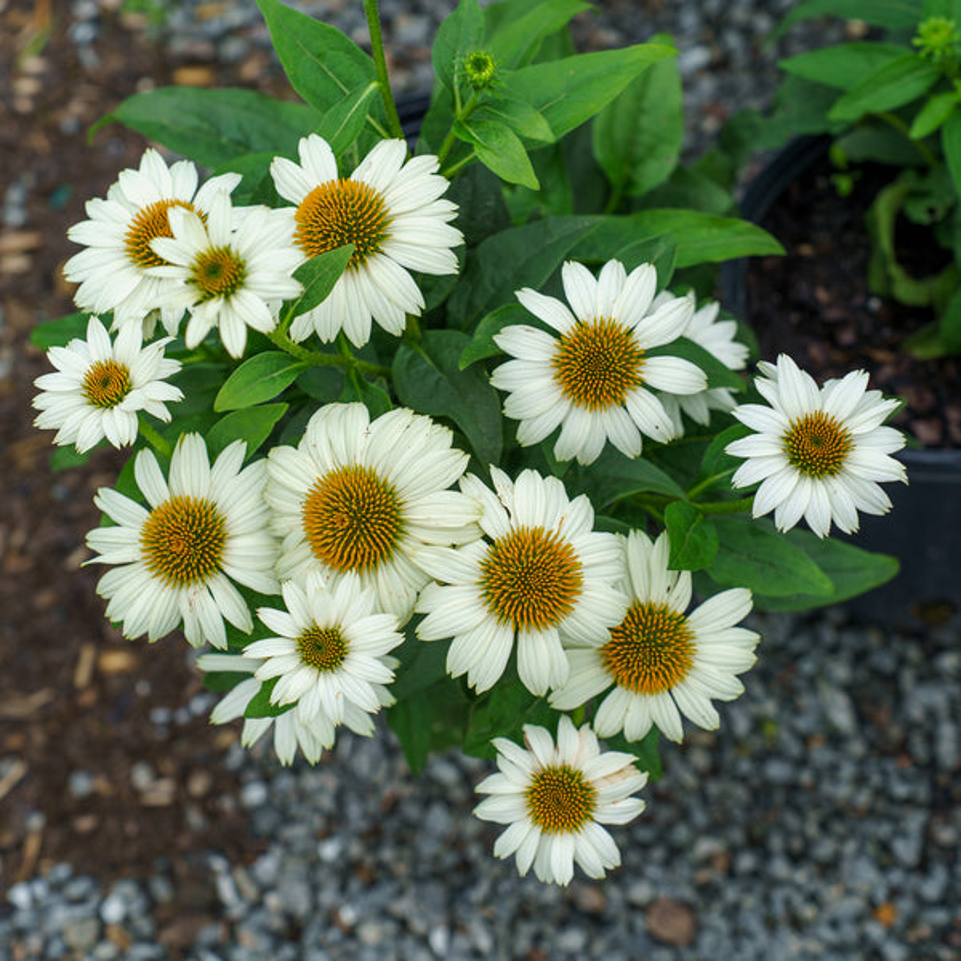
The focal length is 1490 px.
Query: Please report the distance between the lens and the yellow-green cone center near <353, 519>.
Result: It's about 54.7 centimetres away.
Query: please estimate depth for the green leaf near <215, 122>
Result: The green leaf near <215, 122> sits about 72.8 centimetres away.
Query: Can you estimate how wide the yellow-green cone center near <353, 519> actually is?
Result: roughly 3.9 centimetres
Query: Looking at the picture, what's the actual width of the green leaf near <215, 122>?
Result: I'd put it at 3.8 centimetres.
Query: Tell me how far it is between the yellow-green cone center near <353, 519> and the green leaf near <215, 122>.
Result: It's about 27.5 centimetres.
